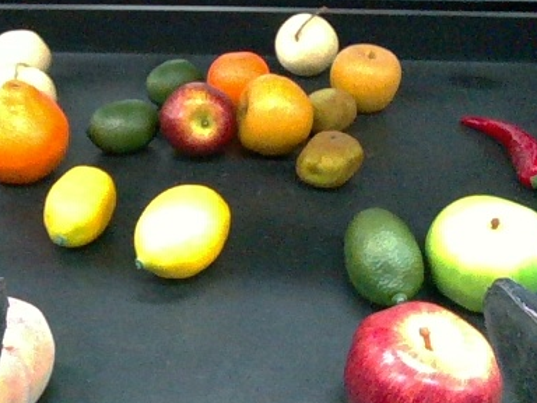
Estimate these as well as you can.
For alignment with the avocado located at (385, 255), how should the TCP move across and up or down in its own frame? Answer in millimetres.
131 mm right, 188 mm down
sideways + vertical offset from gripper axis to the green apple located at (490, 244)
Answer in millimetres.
200 mm right, 171 mm down
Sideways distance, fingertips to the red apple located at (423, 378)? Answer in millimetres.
108 mm right
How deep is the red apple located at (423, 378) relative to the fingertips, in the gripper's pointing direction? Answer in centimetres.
11.7 cm
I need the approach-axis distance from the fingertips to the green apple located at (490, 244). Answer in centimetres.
24.0 cm
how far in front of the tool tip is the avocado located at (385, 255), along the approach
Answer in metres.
0.250 m
